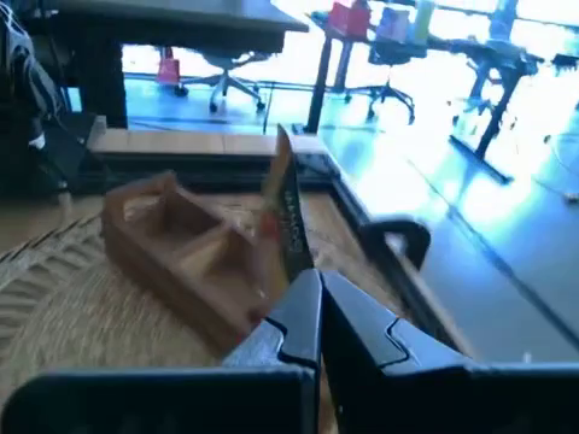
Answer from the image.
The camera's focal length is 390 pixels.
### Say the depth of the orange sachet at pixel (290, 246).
Seen from the camera, the orange sachet at pixel (290, 246) lies at a depth of 14.5 centimeters.

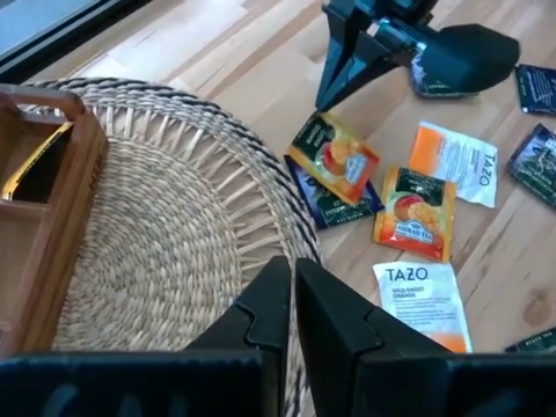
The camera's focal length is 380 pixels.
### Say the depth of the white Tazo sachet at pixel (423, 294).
Seen from the camera, the white Tazo sachet at pixel (423, 294) lies at a depth of 29.8 centimeters.

